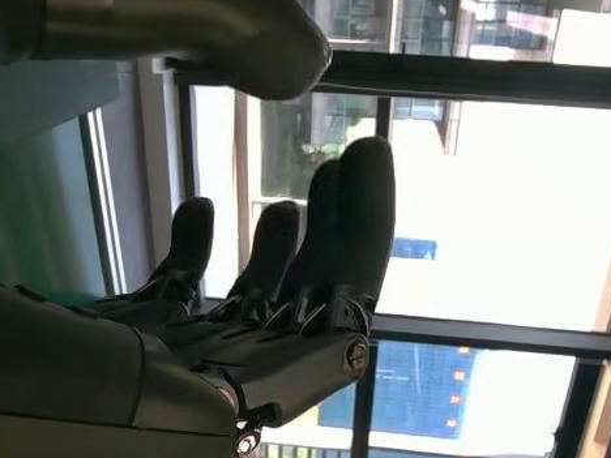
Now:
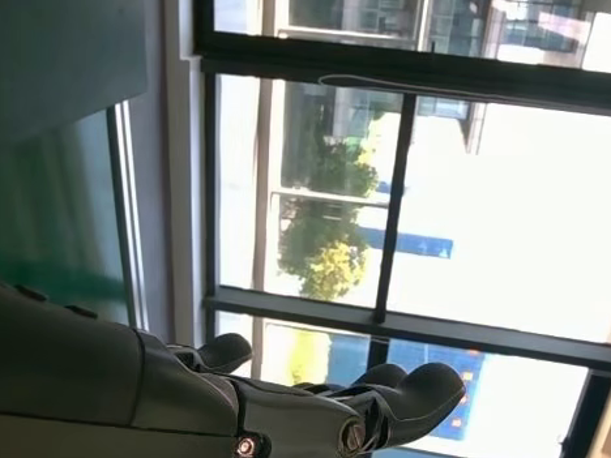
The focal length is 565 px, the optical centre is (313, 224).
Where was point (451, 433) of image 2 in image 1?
[446, 433]
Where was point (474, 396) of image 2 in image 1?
[467, 394]
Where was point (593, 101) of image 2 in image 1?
[563, 94]
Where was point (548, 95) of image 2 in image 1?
[520, 91]
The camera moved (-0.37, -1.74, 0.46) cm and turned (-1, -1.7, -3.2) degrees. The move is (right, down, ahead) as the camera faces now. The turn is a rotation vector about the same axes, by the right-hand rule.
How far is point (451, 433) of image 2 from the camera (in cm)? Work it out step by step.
Same point in image 1: (446, 433)
Lens distortion: small
Corrected for the turn = (446, 433) rotated by (1, 1.7, 3.2) degrees = (451, 431)
Shift in y = 431 - 433 = -2 px, too small to triangulate
Estimated depth: about 374.5 cm
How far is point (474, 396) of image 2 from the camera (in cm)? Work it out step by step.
Same point in image 1: (467, 394)
Lens distortion: small
Corrected for the turn = (467, 394) rotated by (1, 1.7, 3.2) degrees = (475, 393)
Shift in y = 393 - 396 = -3 px, too small to triangulate
Estimated depth: about 358.4 cm
